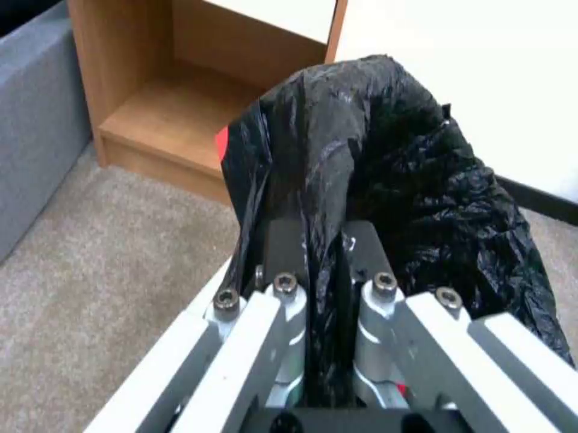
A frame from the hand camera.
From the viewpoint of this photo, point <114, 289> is 43 cm away.
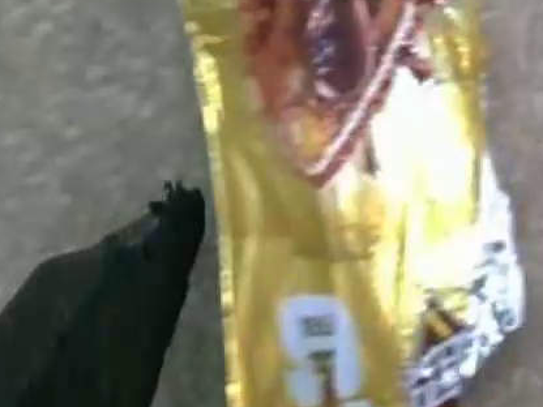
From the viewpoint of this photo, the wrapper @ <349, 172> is 13 cm away.
